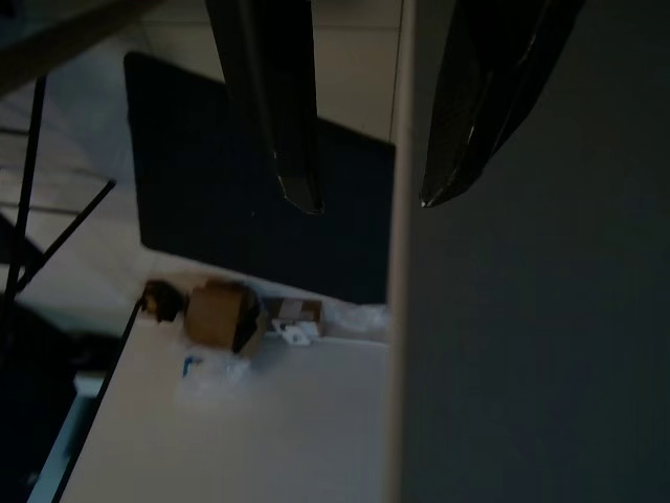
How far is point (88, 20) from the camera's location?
576 millimetres

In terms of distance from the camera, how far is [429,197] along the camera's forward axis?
0.328ft

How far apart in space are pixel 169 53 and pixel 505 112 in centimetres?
94.5

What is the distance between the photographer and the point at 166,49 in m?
0.84

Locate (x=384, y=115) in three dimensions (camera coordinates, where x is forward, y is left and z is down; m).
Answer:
(0.900, -0.110, -0.308)

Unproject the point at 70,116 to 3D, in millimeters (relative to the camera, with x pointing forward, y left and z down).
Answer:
(963, 609, -329)

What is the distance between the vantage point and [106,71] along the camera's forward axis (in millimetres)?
872

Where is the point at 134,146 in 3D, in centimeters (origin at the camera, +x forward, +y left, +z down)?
(101.2, 48.4, -27.4)

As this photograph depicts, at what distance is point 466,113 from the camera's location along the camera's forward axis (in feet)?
0.24

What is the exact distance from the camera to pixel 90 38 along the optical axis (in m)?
0.59

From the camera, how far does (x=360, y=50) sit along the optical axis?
0.81 metres

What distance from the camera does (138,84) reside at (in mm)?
886

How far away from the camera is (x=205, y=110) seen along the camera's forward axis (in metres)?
0.92
